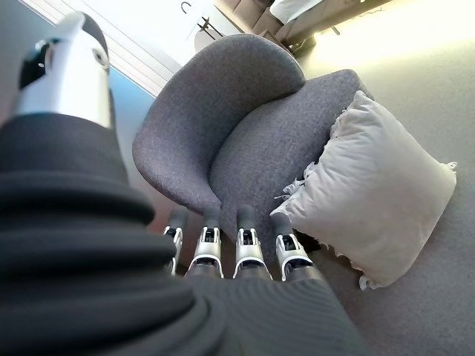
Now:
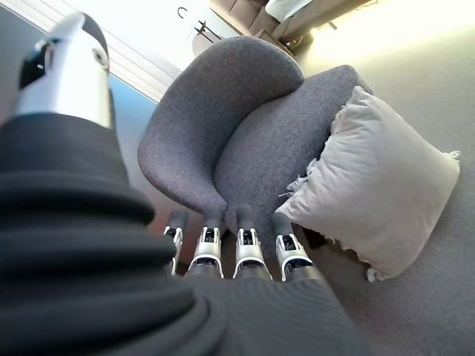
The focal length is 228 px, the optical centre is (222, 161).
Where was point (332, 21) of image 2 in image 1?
[335, 26]
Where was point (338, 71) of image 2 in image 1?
[341, 75]
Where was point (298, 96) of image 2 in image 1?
[299, 98]
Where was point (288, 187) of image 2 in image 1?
[284, 189]
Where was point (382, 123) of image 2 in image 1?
[382, 129]
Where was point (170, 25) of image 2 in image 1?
[173, 20]
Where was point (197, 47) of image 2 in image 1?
[198, 42]
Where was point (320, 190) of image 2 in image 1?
[317, 195]
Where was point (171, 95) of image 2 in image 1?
[170, 90]
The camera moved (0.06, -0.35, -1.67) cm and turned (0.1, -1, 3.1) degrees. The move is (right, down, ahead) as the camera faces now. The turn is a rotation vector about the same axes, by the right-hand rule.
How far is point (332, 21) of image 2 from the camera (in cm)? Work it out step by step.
Same point in image 1: (335, 26)
Lens distortion: too large to triangulate
Estimated depth ≈ 156.4 cm
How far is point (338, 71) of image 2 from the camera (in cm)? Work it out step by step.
Same point in image 1: (341, 75)
Lens distortion: small
With the camera's turn undone = (341, 75) rotated by (-0.1, 1, -3.1) degrees = (341, 68)
Parallax in x = 341 − 338 = 3 px, too small to triangulate
Estimated depth ≈ 75.5 cm
